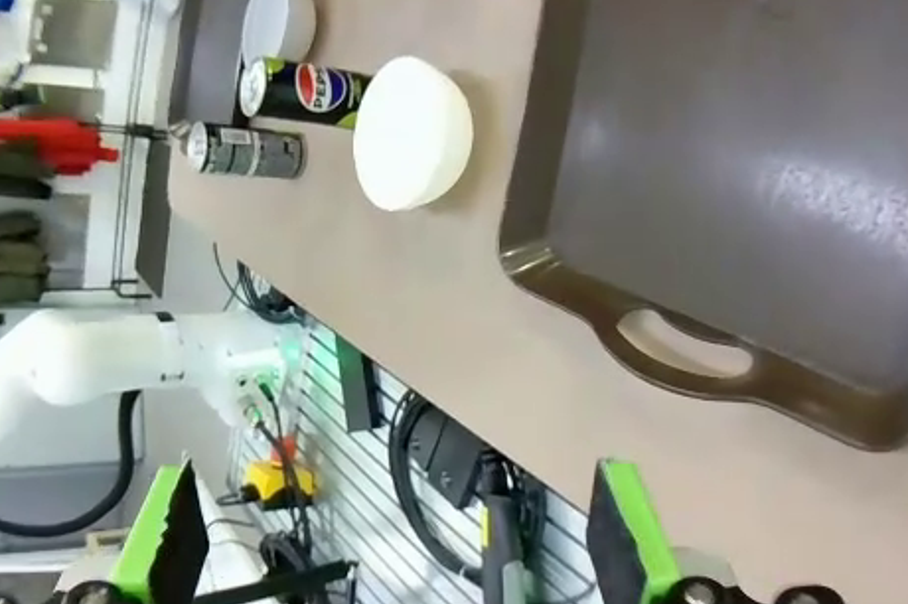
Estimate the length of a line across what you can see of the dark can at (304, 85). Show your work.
Actual size ≈ 4.7 cm
Edge pixels: (300, 119), (307, 65)
Size in pixels = sqrt((307 - 300)^2 + (119 - 65)^2) = 54 px
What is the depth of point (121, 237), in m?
4.160
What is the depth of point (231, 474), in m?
1.265
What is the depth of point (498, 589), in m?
0.629
